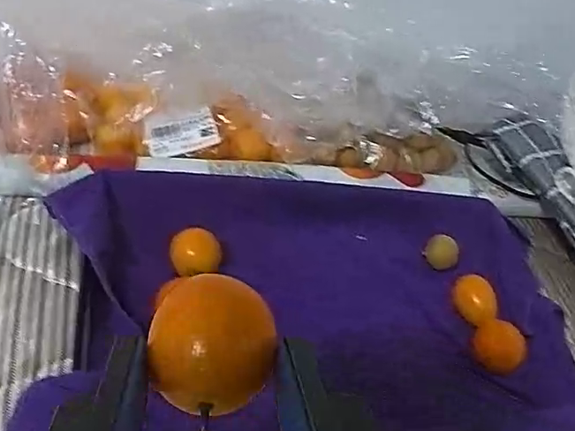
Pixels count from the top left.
Which way does the small orange located at <500, 347> slide in the picture if it's pulled toward the round orange located at <215, 331>, left or right?
A) left B) right
A
For someone standing behind the camera and facing the same way, is the round orange located at <215, 331> to their right or left of the small orange located at <500, 347>?
A) right B) left
B
If the small orange located at <500, 347> and the round orange located at <215, 331> were towed in a line straight toward the camera, would the small orange located at <500, 347> be in front?
A) yes B) no
B
In a re-render with exponential distance fog, which would show stronger contrast, the small orange located at <500, 347> or the round orange located at <215, 331>?
A) the round orange B) the small orange
A
